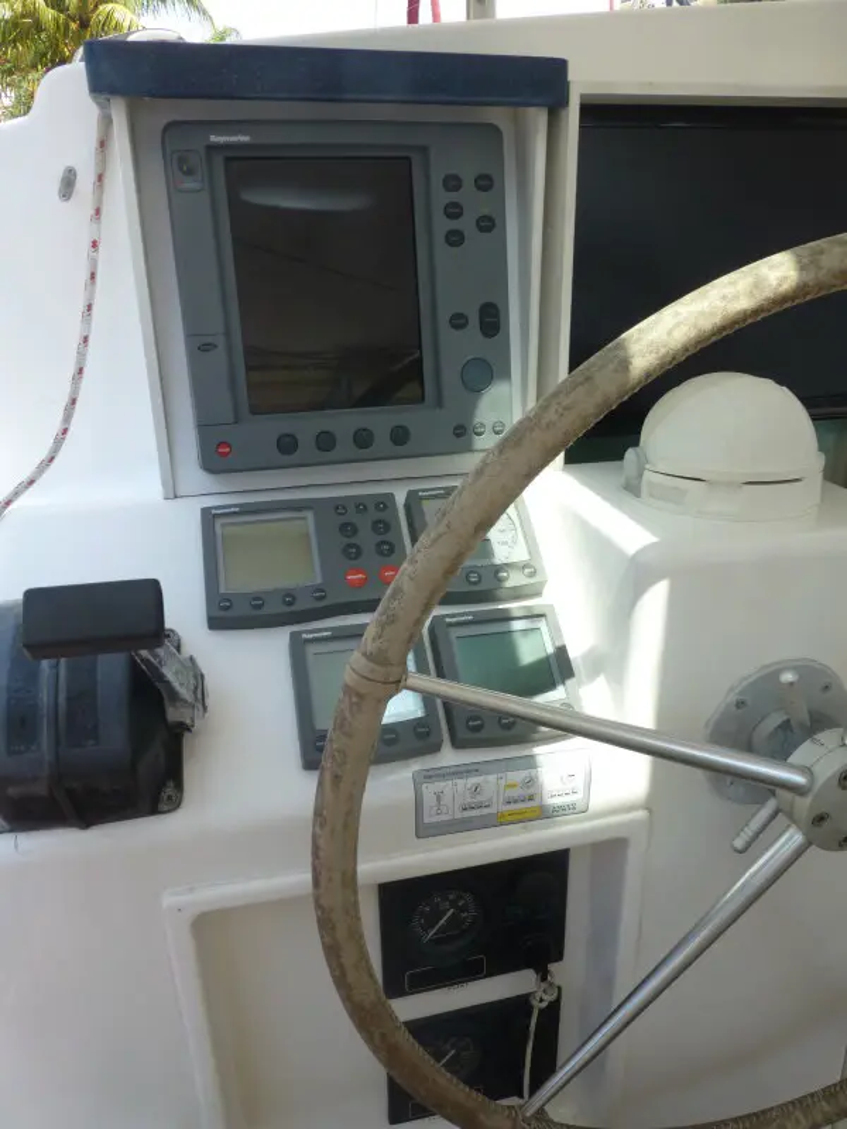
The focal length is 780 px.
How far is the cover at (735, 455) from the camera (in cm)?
71.6
